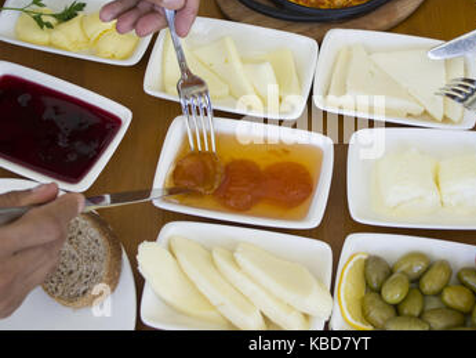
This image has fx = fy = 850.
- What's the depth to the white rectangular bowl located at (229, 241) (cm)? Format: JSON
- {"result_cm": 70}
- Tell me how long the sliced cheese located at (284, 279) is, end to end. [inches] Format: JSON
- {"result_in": 3}
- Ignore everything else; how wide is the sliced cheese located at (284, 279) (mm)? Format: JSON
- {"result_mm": 30}
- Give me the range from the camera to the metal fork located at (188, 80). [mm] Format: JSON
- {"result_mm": 732}
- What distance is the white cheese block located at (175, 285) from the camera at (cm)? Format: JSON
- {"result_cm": 67}
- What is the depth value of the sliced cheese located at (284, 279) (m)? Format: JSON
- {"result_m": 0.67}
